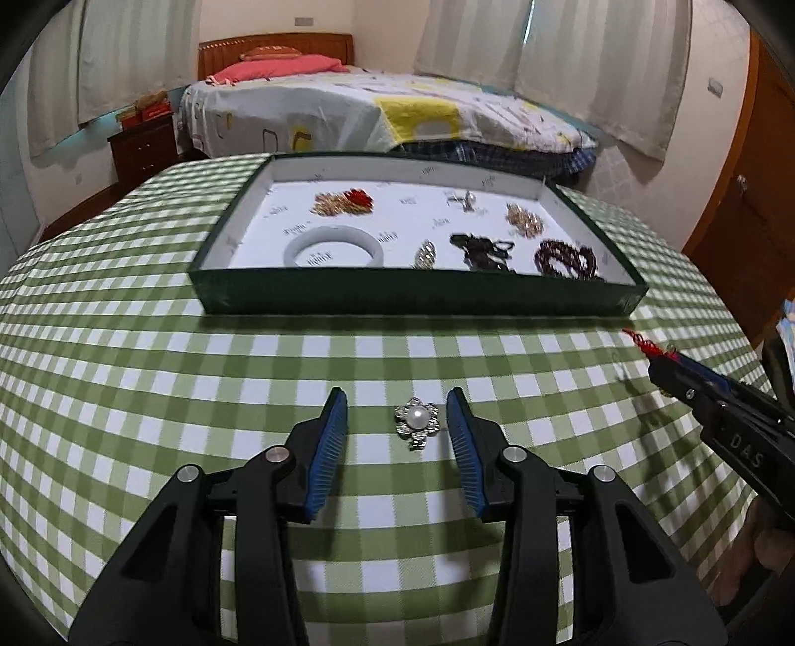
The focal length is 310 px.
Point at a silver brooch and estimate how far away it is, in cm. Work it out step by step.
Location: (418, 420)
Opposite edges: (396, 425), (438, 421)
Apparent size = √((438 − 396)² + (425 − 421)²) = 42 px
Physical size ≈ 1.9 cm
Distance = focal length × physical size / apparent size = 310 × 1.9 / 42 = 14.0 cm
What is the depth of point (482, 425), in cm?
9.4
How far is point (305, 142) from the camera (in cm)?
57.4
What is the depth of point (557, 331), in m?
0.192
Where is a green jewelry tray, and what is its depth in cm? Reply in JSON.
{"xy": [238, 272], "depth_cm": 14.4}
